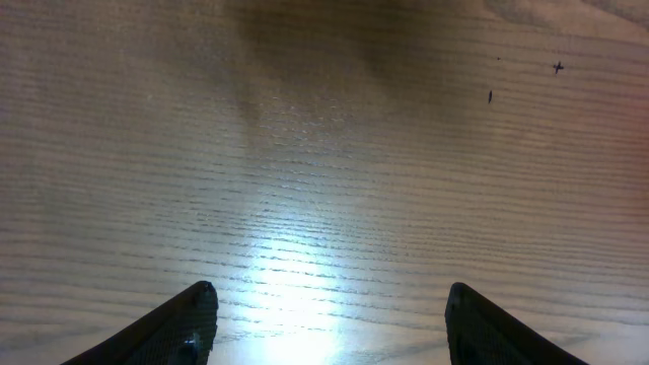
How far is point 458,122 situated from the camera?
0.170 meters

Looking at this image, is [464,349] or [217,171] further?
[217,171]

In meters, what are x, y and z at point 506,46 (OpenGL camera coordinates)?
(0.089, 0.068, -0.163)

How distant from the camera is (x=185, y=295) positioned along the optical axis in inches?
3.24

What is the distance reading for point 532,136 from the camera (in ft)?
0.579

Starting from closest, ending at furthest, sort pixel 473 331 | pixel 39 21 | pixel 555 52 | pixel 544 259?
pixel 473 331, pixel 39 21, pixel 555 52, pixel 544 259

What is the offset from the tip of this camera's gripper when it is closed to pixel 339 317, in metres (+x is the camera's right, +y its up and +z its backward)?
(0.008, -0.045, -0.097)

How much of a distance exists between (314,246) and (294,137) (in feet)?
0.198

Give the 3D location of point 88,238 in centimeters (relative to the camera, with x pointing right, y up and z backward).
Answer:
(-12.1, -2.8, -16.5)

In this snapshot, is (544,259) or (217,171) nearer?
(217,171)

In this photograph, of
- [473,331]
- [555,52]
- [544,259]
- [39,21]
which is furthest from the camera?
[544,259]

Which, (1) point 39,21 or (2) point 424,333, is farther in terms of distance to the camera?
(2) point 424,333

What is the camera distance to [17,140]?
15.0 cm

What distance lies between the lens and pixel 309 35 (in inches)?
5.99

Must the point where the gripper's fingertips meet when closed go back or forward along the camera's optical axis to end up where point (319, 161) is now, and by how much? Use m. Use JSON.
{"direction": "forward", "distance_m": 0.072}

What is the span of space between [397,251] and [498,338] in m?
0.118

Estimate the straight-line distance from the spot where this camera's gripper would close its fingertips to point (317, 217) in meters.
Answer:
0.082

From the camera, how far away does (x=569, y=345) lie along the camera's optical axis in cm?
21.7

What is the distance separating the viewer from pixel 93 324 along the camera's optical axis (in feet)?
0.582

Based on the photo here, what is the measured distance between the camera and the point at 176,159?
6.30 inches

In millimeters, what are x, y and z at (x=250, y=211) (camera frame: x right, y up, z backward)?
(-39, -14, -171)

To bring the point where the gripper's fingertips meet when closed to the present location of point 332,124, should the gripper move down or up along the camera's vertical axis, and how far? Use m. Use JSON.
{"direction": "up", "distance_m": 0.063}

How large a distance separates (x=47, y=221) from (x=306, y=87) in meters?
0.144

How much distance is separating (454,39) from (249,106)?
4.11 inches

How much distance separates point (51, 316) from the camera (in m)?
0.174

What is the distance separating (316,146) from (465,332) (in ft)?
0.354
